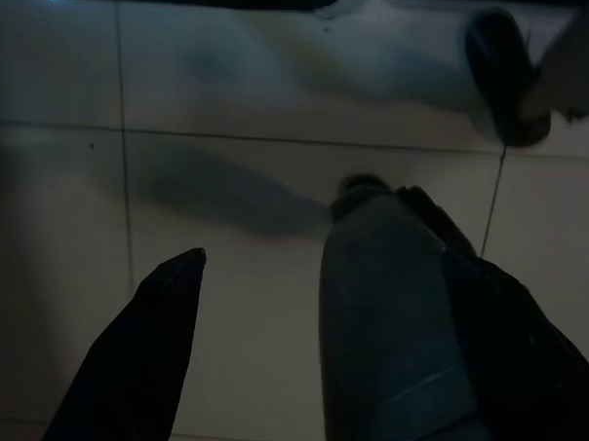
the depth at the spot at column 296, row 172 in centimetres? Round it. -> Around 56cm.
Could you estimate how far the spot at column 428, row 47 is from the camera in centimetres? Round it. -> Around 51cm.
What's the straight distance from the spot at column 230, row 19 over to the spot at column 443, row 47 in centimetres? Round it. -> Around 28cm.
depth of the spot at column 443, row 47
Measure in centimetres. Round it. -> Around 51cm.
